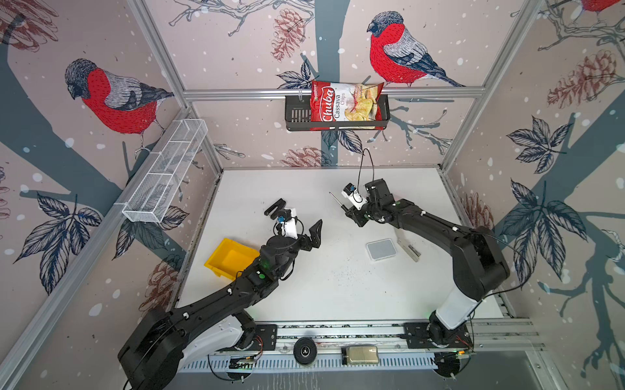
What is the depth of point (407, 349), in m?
0.73
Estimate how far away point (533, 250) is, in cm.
75.4
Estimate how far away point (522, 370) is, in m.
0.71
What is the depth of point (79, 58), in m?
0.57
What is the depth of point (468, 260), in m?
0.47
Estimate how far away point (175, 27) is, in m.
0.78
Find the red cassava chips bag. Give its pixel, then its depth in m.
(330, 101), 0.890 m
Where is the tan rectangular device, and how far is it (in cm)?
(364, 354), 68.6 cm
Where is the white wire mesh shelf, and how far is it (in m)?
(146, 201), 0.710 m
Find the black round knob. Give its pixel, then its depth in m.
(305, 349), 0.630 m
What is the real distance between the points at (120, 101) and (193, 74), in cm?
30.9
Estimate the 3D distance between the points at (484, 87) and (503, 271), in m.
0.76
